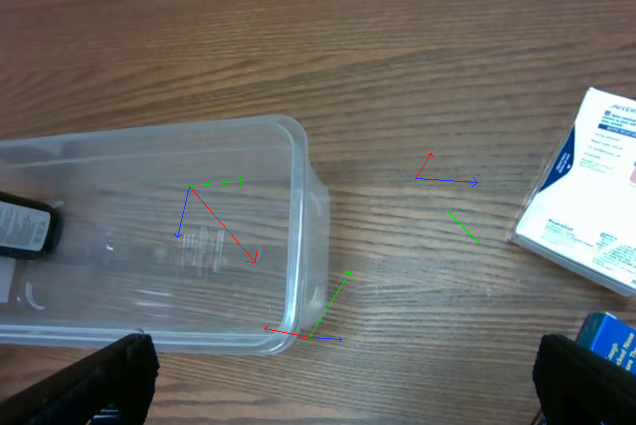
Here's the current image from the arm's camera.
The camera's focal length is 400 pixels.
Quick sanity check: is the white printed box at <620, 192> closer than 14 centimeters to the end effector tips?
nope
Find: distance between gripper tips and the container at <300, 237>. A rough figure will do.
12 centimeters
